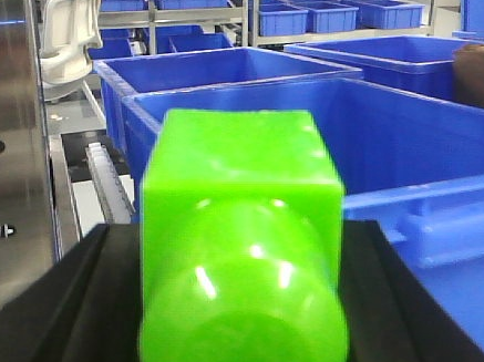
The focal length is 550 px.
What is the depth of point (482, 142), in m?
0.537
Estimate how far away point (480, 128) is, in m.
0.539
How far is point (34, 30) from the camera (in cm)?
30.0
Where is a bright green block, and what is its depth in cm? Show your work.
Pixel: (240, 182)
Edges: (141, 250), (340, 250)
Span in the image = 340 − 141 = 199 px
Actual span ≈ 3.4 cm
Distance from the camera = focal length × actual span / span in the image = 550 × 3.4 / 199 = 9.4 cm
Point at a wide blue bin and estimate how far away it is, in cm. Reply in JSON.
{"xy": [460, 182], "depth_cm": 34.5}
